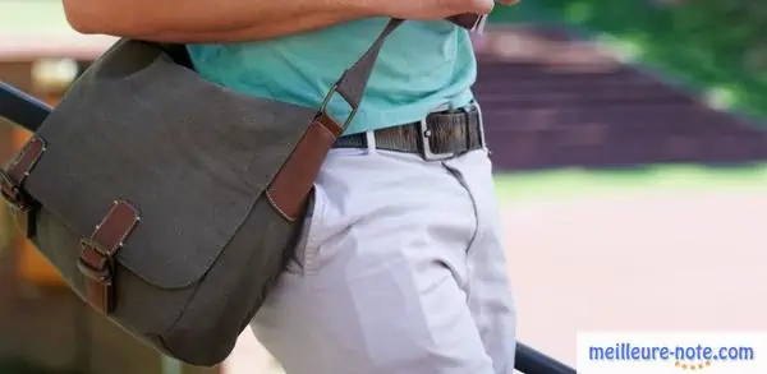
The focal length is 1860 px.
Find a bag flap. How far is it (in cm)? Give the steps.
Pixel: (160, 160)
Edges: (45, 152), (280, 165)
Span in pixels = sqrt((280 - 45)^2 + (165 - 152)^2) = 235 px
Actual span: about 26.0 cm
Depth = focal length * actual span / span in pixels = 1860 * 26.0 / 235 = 205.8 cm
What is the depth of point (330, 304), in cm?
202.8
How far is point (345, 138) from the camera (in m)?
2.06
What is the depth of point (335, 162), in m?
2.04
